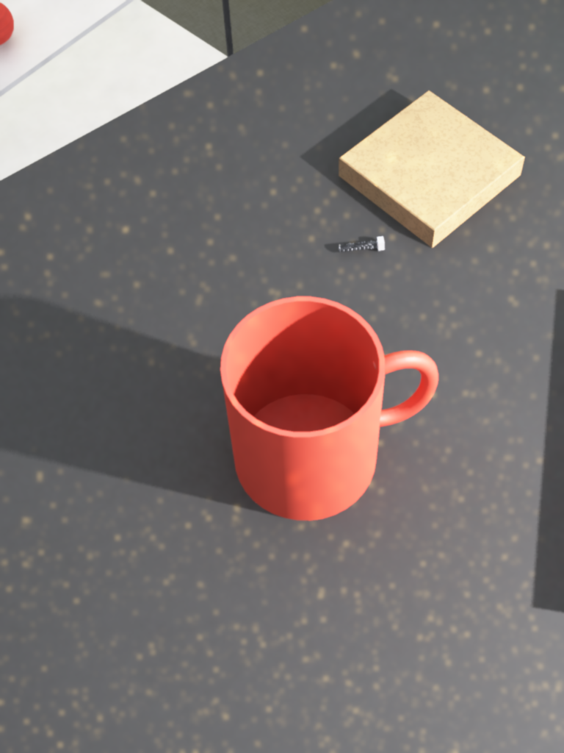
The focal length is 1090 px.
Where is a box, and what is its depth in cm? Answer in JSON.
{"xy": [430, 168], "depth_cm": 77.9}
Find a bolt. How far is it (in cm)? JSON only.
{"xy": [363, 245], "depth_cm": 76.3}
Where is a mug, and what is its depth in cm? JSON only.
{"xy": [307, 391], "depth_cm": 70.3}
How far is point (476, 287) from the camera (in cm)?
75.0
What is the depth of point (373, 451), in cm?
64.3
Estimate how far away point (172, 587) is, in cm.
64.7
